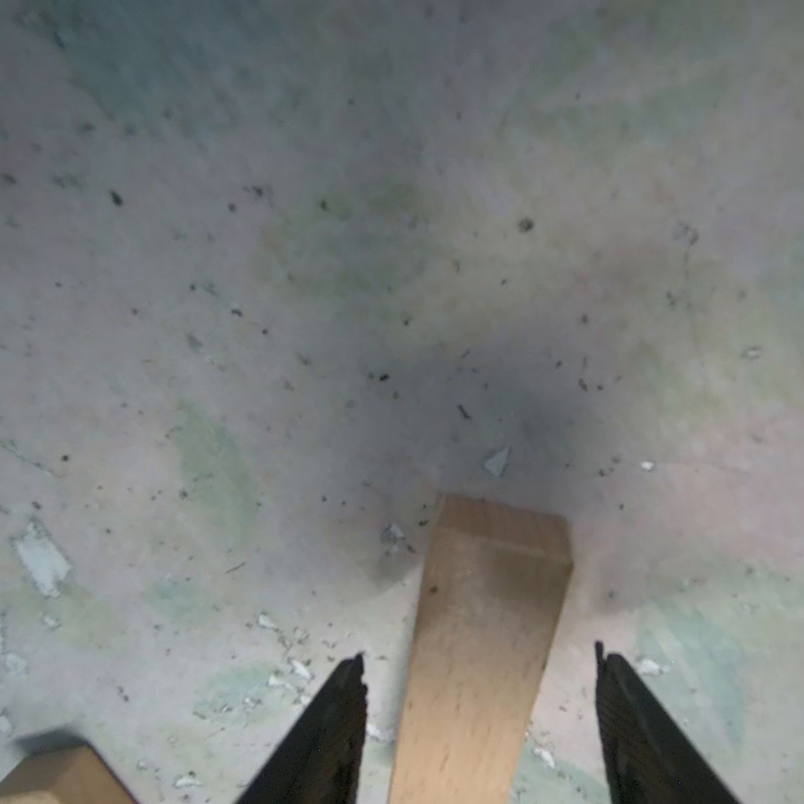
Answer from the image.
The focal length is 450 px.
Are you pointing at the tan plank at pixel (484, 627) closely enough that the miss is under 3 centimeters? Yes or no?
yes
